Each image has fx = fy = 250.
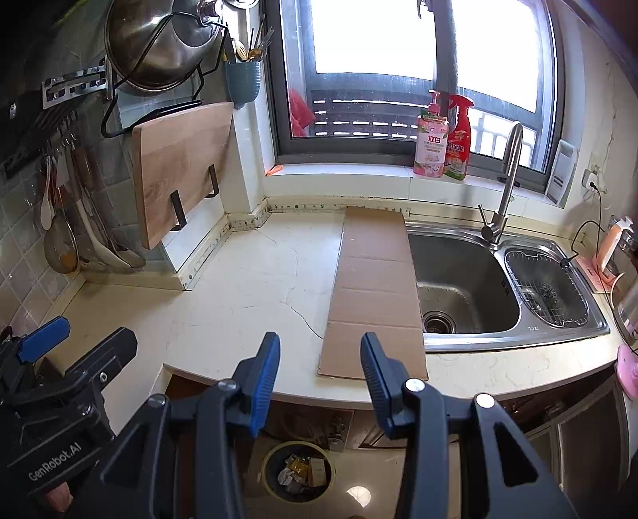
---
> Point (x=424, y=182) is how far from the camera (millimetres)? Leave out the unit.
638
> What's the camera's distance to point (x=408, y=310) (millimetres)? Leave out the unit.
418
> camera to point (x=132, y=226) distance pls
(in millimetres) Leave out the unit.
401
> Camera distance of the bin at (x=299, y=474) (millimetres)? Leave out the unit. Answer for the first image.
688
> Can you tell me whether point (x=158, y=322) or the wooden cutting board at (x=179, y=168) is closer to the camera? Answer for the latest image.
wooden cutting board at (x=179, y=168)
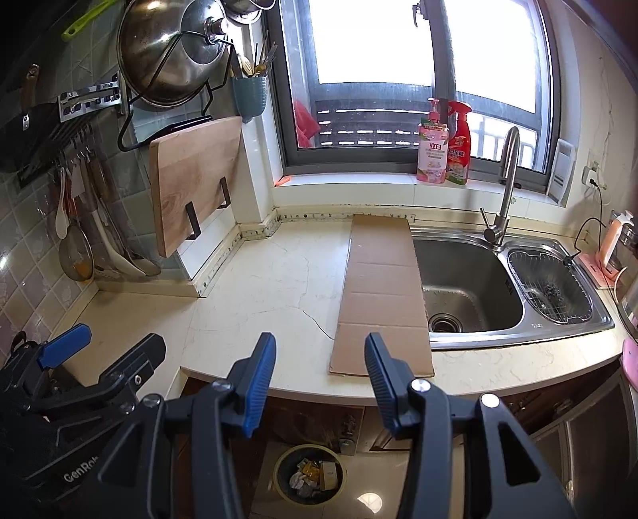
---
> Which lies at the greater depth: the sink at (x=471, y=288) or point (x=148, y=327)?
sink at (x=471, y=288)
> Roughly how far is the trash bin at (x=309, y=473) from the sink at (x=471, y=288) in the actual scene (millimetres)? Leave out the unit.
886
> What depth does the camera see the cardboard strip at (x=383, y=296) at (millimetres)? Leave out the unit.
472
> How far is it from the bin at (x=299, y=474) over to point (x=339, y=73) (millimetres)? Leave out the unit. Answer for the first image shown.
1410
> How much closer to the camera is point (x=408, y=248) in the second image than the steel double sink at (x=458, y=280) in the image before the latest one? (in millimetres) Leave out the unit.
95
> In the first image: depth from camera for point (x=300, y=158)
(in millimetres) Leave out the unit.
749
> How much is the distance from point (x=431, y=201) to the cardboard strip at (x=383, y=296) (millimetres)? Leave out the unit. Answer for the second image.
407
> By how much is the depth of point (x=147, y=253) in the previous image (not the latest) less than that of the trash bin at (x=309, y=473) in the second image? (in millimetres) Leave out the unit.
253
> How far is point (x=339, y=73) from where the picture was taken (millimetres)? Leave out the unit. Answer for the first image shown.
593
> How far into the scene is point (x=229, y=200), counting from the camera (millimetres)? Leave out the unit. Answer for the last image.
570
